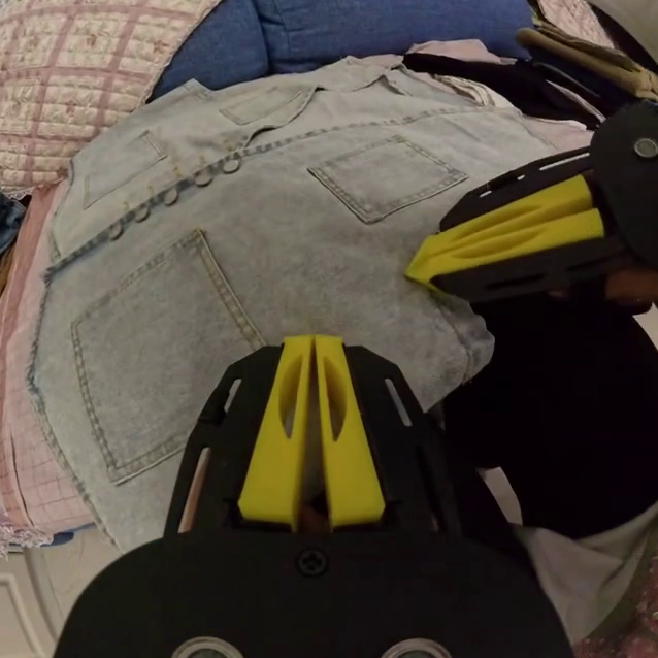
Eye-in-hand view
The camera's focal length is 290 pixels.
Along the camera's viewing axis, the light blue denim skirt at <252, 248> is 32.3 cm out.
The segment joining the light blue denim skirt at <252, 248> and point <192, 196> has a length of 19.4 cm.
The segment joining point <330, 188> and point <155, 433> has a length of 35.4 cm.
Point <168, 482> has a depth from the camera of 21.5 cm.
